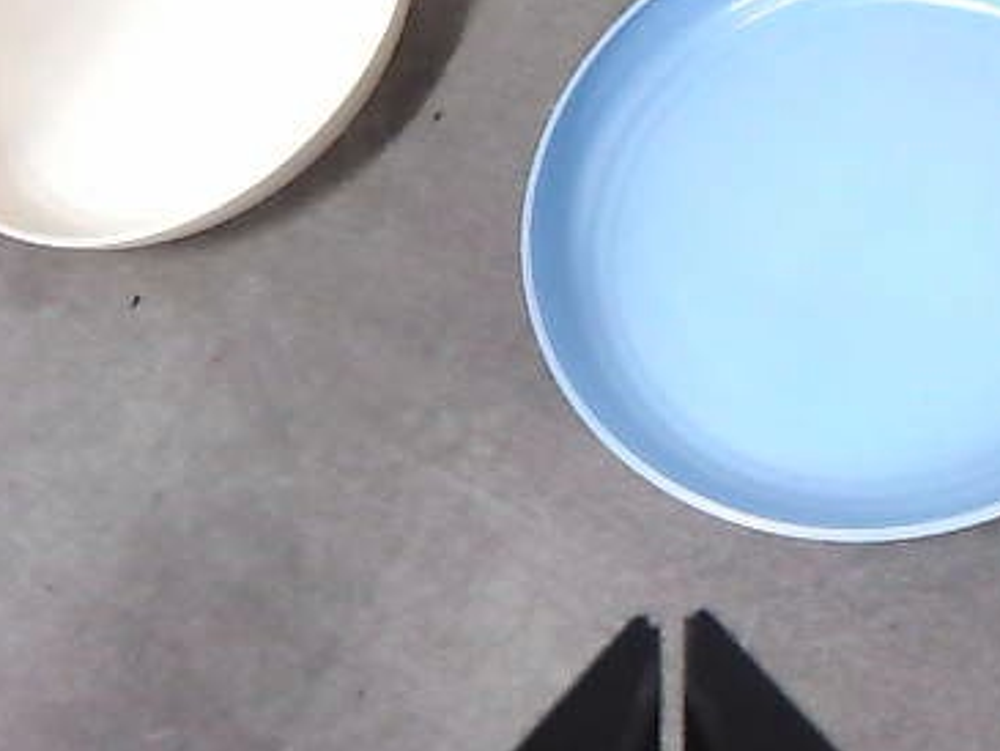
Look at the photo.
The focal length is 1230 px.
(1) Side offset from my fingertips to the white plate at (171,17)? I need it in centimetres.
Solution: Roughly 18.5 centimetres to the left for the white plate at (171,17).
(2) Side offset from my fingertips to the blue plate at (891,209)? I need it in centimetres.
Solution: Roughly 6.6 centimetres to the right for the blue plate at (891,209).
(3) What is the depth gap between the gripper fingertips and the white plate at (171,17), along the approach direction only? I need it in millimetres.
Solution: Around 375 millimetres to go.
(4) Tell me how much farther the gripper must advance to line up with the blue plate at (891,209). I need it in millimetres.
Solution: Estimated 248 millimetres.
